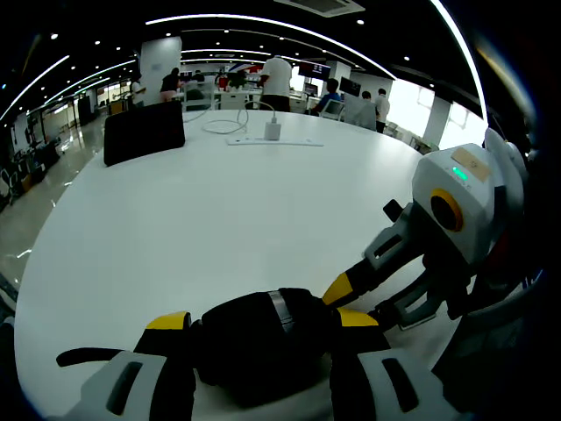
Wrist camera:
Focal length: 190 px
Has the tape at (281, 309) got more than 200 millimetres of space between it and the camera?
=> No
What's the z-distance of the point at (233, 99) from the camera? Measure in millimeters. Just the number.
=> 2550
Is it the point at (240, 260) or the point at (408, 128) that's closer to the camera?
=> point at (240, 260)
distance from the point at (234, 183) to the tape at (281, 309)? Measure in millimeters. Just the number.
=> 259
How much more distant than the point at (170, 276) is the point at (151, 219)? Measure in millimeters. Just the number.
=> 54
